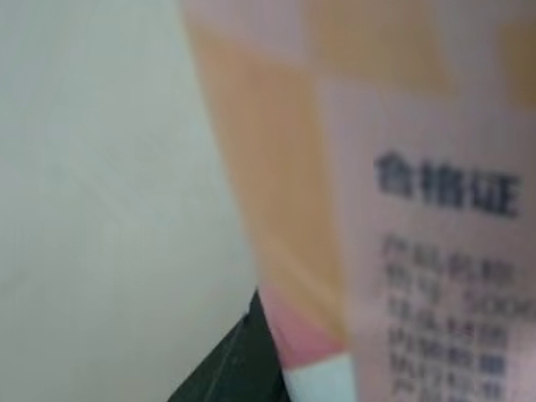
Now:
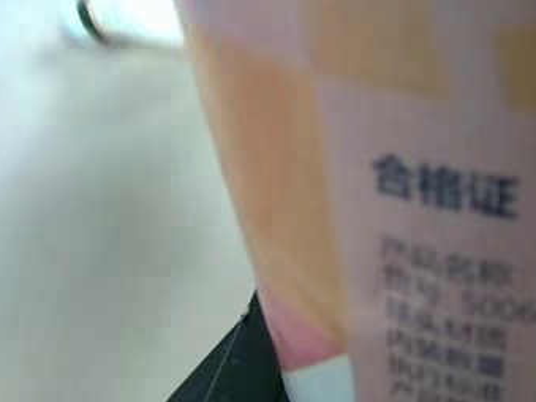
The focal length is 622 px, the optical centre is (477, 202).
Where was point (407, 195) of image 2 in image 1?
moved
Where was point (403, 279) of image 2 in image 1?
moved
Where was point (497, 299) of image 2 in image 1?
moved
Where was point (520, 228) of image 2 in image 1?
moved
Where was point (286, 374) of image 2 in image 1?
on the gripper
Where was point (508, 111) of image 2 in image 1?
moved
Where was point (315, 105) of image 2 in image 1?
moved
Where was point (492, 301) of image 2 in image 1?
moved
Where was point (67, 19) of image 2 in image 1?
out of view
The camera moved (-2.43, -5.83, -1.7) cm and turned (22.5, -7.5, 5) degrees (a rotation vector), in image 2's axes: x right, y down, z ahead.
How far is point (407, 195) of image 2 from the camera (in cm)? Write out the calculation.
Same point in image 1: it moved, so can't triangulate
Estimated depth ~ 4.6 cm
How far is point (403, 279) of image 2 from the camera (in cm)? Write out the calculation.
Same point in image 1: it moved, so can't triangulate
Estimated depth ~ 4.9 cm
